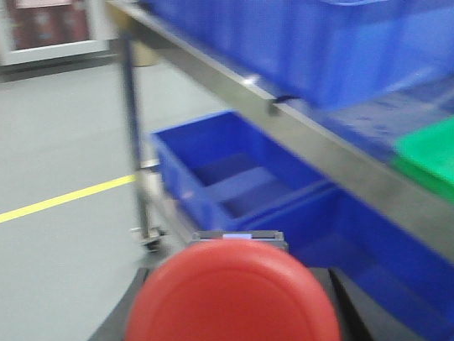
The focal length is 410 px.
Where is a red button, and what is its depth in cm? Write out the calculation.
Position in the image: (232, 323)
Endpoints: (129, 317), (336, 317)
Size in the image = 336 - 129 = 207 px
Physical size ≈ 4.0 cm
Distance from the camera = focal length * physical size / size in the image = 410 * 4.0 / 207 = 7.9 cm
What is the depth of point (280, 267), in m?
0.083
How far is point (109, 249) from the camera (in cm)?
160.7
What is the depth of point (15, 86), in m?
2.828
